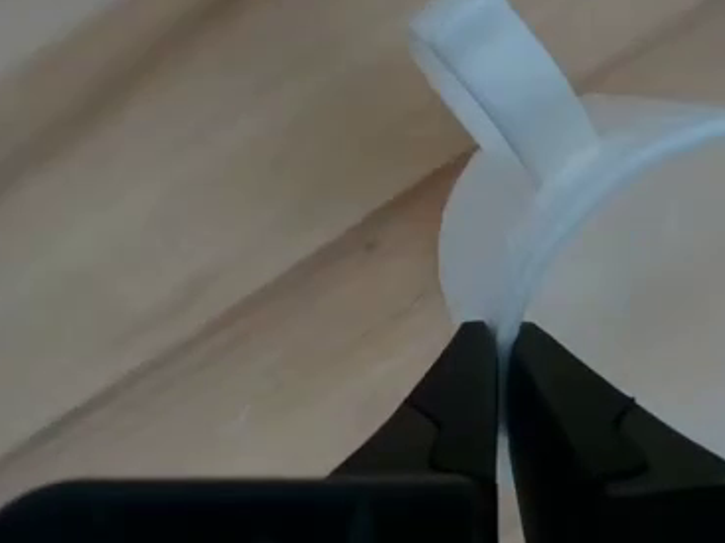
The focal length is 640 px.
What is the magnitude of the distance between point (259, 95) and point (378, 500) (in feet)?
0.556

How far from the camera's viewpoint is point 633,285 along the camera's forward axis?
0.144 meters

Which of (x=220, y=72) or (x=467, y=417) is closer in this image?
(x=467, y=417)

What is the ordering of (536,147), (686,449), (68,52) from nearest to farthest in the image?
(686,449) < (536,147) < (68,52)

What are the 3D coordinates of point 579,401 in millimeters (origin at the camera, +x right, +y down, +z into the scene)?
(26, 15, 73)

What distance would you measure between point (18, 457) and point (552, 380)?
0.651 ft

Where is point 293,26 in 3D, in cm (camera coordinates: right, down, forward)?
(-1.9, -7.0, 18.5)

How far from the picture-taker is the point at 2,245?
0.654 feet

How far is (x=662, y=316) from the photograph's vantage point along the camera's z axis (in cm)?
14.3

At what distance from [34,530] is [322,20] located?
17.0cm

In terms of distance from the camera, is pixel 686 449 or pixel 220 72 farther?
pixel 220 72

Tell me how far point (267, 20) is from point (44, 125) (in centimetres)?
6.9

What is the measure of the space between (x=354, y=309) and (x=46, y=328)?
3.67 inches

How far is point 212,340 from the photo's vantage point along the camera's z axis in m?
0.213

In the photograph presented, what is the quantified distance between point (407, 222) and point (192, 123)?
0.070 metres

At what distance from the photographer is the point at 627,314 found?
14.5 cm

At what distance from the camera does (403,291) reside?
212mm

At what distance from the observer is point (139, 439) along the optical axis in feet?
0.728

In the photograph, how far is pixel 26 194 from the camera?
7.69 inches

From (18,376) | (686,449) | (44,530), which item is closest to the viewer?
(44,530)

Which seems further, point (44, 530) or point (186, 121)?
point (186, 121)

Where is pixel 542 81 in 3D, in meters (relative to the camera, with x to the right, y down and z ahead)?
(0.030, -0.032, 0.103)

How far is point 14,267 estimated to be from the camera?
0.201 metres
